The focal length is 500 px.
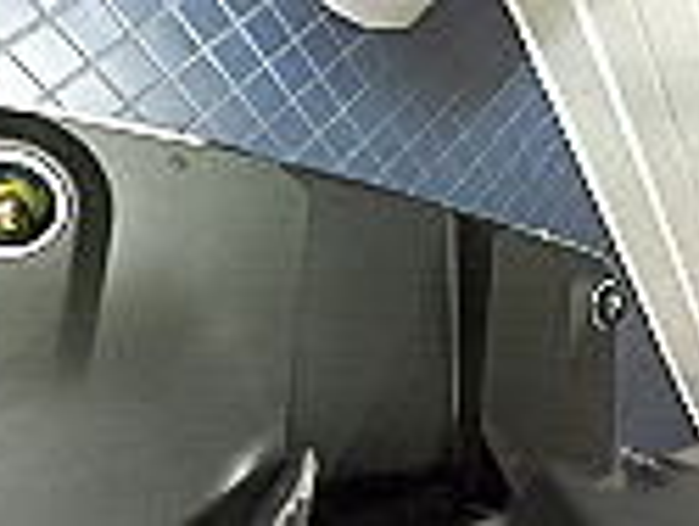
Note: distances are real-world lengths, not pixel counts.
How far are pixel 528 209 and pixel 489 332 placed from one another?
53.3 centimetres

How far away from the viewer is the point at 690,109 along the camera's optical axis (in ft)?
2.566

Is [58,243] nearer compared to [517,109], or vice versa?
[58,243]

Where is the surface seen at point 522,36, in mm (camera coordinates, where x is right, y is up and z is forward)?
(302, 395, 865)

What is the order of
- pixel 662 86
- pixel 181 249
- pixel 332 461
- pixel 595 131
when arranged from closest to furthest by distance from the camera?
pixel 181 249
pixel 332 461
pixel 662 86
pixel 595 131

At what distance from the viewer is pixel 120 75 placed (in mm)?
548

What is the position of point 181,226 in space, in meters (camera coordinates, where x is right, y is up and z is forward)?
(-0.102, 0.022, 0.313)

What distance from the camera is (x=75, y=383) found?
27.8 cm

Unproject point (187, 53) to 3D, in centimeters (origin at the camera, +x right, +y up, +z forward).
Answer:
(-18.2, 23.6, 58.2)

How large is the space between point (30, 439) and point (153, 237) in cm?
12.3

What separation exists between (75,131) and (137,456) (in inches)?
7.23

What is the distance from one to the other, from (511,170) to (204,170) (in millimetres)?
691

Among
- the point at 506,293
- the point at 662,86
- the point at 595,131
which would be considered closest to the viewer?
the point at 506,293

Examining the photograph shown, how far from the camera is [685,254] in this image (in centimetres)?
100.1

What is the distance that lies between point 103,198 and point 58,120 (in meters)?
0.046

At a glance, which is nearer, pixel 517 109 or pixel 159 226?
pixel 159 226

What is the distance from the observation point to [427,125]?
77.6 cm

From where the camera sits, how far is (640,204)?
981 millimetres

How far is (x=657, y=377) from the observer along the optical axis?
4.167 feet

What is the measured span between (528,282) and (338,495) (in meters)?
0.262

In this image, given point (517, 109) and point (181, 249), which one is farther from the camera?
point (517, 109)

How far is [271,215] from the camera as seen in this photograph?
349 millimetres

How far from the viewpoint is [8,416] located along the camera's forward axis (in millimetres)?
262
